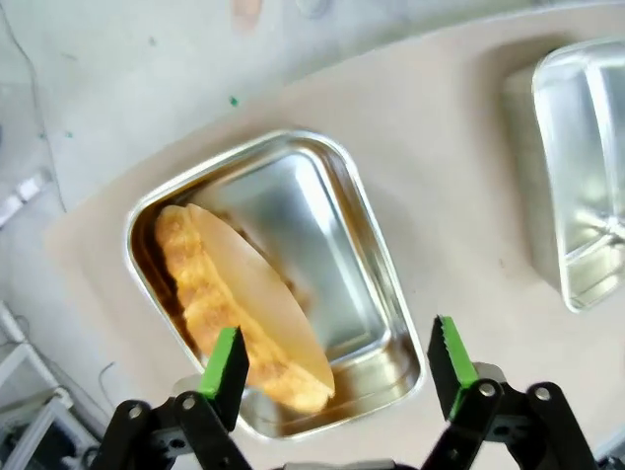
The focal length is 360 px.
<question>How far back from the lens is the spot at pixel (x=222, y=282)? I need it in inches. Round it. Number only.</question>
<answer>7</answer>
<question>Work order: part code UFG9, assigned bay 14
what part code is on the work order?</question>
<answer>The part code is UFG9.</answer>
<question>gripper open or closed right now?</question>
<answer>The gripper is open.</answer>
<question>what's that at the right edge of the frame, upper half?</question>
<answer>an empty metal pan</answer>
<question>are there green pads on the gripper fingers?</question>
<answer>yes, both fingers</answer>
